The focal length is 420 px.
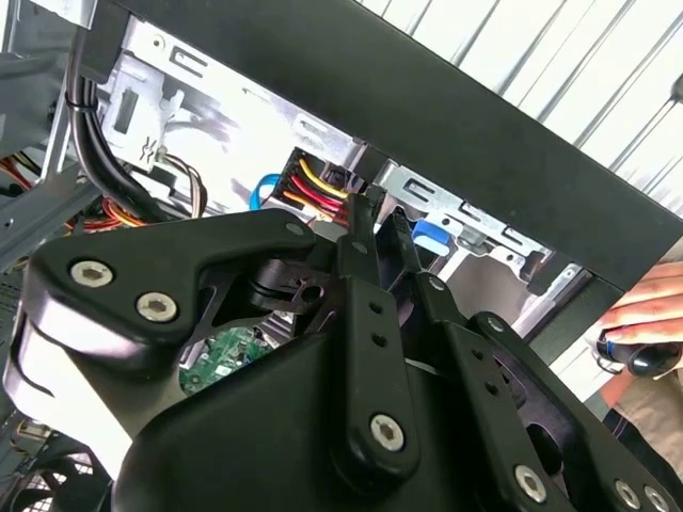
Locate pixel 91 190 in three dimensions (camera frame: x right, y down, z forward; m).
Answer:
(-0.166, -0.042, 0.278)

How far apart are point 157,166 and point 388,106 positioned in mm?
238

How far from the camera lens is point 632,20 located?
286mm

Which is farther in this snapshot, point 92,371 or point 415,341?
point 415,341

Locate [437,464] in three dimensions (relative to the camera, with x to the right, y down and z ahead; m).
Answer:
(0.017, 0.036, 0.072)

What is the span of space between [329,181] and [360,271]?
0.073m

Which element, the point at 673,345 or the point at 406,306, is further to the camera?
the point at 673,345

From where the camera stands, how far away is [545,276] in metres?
0.182

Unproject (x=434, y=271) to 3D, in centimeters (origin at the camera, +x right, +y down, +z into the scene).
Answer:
(4.4, 0.8, 19.8)

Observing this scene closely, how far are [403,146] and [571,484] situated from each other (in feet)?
0.357

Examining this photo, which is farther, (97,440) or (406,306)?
(406,306)

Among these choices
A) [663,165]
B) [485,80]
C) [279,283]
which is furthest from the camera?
[663,165]

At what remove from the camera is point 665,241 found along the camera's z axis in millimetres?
169

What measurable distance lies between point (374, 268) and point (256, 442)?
0.217 feet

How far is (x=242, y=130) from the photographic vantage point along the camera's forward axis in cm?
31.2

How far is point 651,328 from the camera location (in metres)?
0.361

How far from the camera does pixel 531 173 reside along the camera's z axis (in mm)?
154

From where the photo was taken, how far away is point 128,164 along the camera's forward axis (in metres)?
0.292

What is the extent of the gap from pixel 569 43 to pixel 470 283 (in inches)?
7.18

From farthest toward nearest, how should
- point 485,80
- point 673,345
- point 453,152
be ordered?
point 673,345 → point 485,80 → point 453,152

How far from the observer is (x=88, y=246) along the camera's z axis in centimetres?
7.5

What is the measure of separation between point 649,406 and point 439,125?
0.537m

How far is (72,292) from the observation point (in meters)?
0.066
